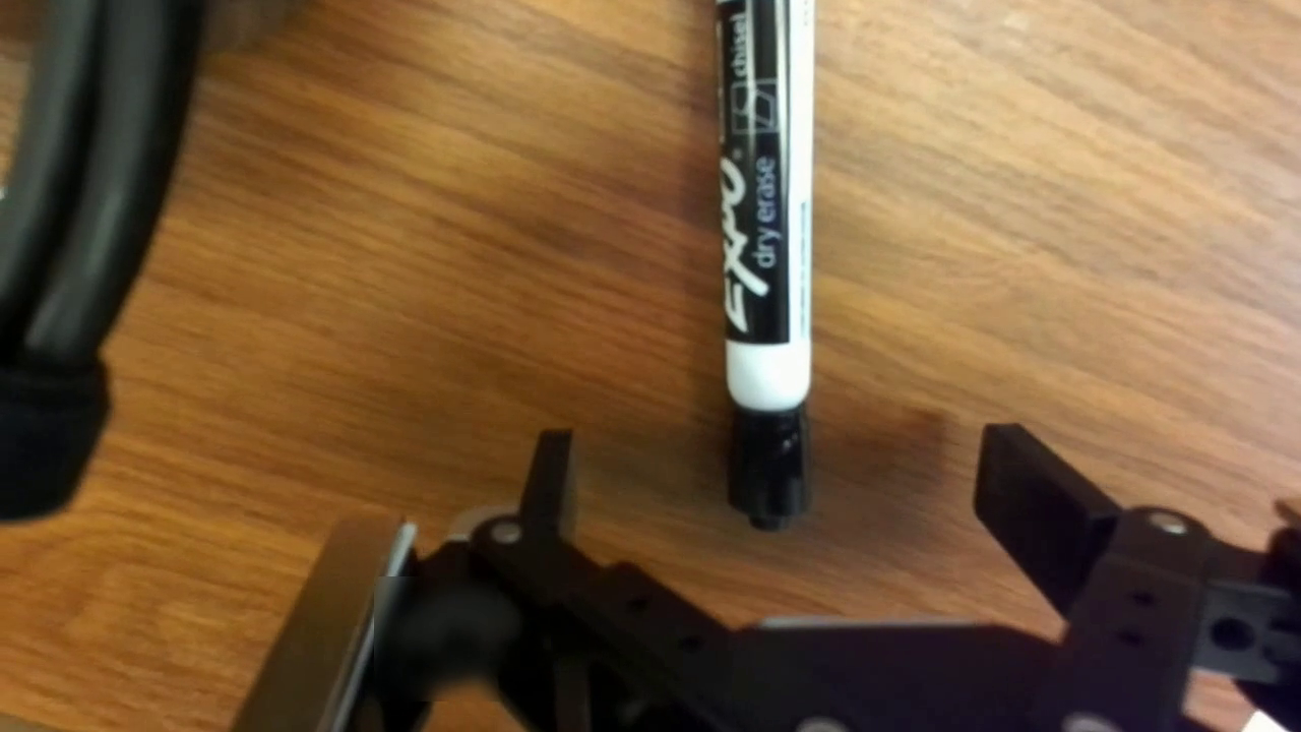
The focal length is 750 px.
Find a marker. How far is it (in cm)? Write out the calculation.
Location: (770, 233)
Opposite edges: (723, 265), (811, 265)
Size in the image = 811 − 723 = 88 px
Real size ≈ 1.9 cm
Depth = focal length × real size ÷ size in the image = 750 × 1.9 ÷ 88 = 16.2 cm
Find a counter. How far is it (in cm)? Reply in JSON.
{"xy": [456, 306], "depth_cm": 17.9}
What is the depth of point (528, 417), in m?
0.19
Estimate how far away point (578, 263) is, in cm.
17.7
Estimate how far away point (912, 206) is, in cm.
17.7
